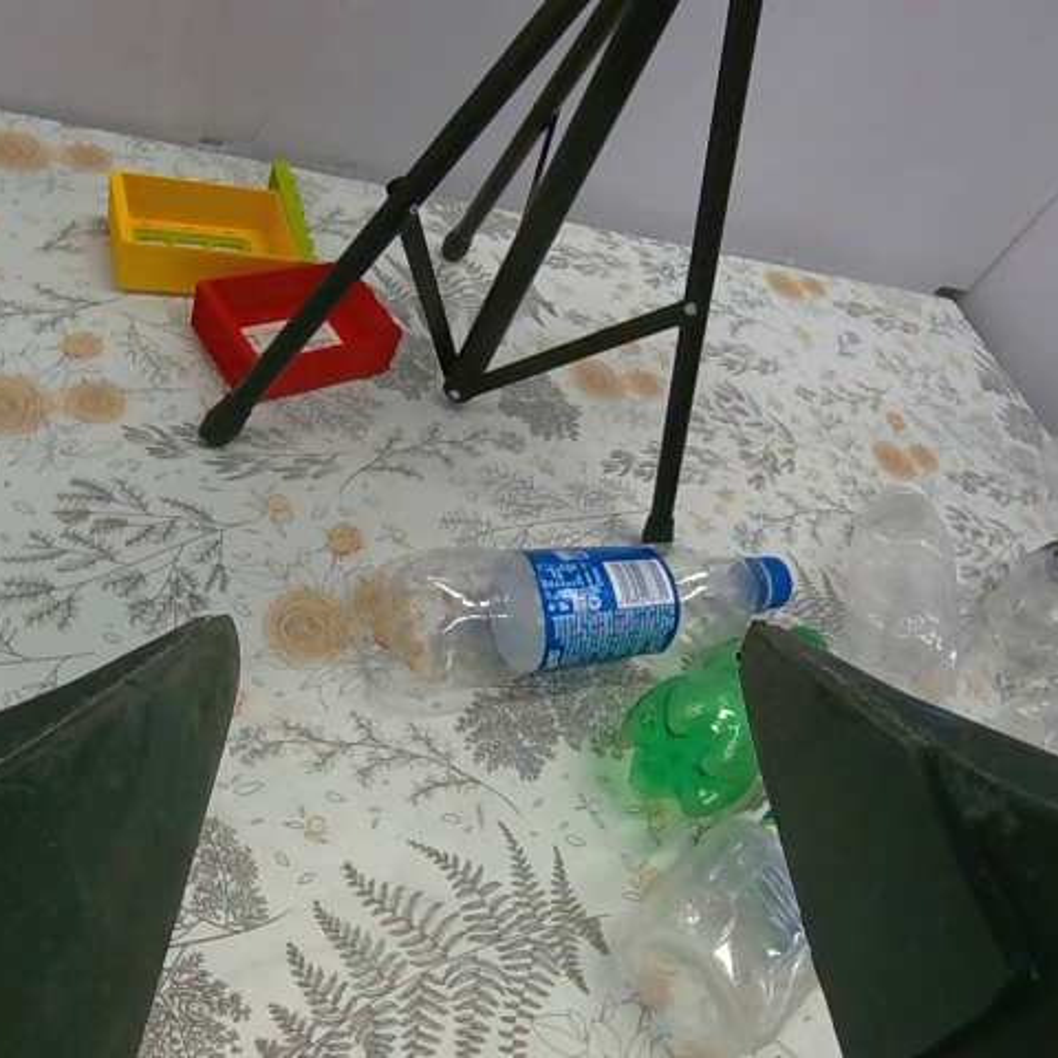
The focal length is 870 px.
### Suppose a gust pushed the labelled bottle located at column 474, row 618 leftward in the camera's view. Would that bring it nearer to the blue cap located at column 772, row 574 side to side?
no

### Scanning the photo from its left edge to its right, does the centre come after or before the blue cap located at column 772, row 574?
before

